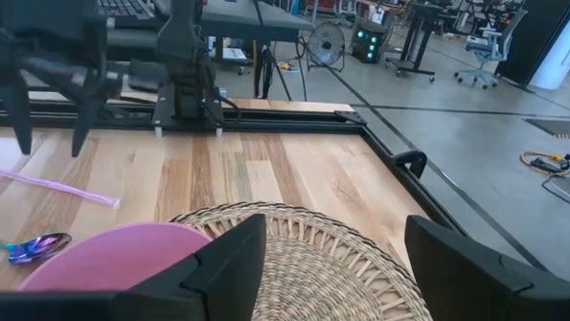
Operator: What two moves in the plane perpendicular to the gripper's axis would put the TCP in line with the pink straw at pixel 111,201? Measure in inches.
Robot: 10.6in to the left, 4.8in down
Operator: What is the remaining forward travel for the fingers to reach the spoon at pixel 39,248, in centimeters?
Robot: 17.5cm
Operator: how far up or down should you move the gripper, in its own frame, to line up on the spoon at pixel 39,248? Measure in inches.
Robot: 5.1in down
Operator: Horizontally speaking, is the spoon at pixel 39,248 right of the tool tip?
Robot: No
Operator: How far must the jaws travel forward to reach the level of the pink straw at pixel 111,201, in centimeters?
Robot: 27.0cm
